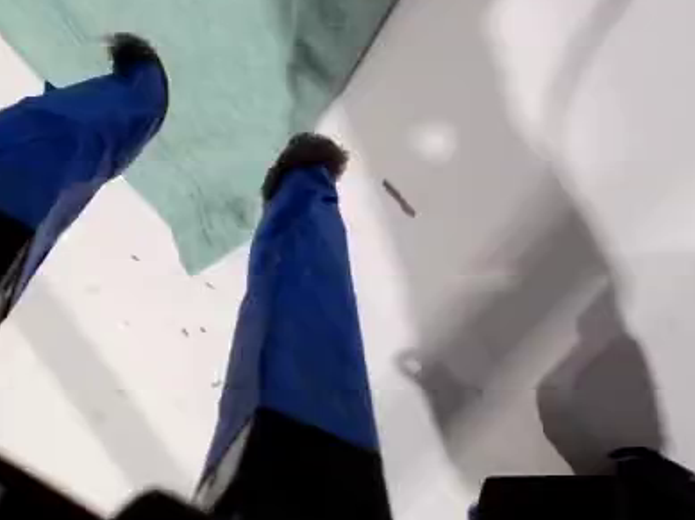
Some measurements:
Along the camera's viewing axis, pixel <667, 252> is 0.282 metres out.
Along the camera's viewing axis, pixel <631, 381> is 0.303 metres out.
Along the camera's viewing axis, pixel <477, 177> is 0.289 metres out.
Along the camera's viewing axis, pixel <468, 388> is 0.323 metres out.
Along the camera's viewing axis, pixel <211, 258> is 0.332 metres out.
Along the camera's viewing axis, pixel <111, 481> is 0.397 metres out.
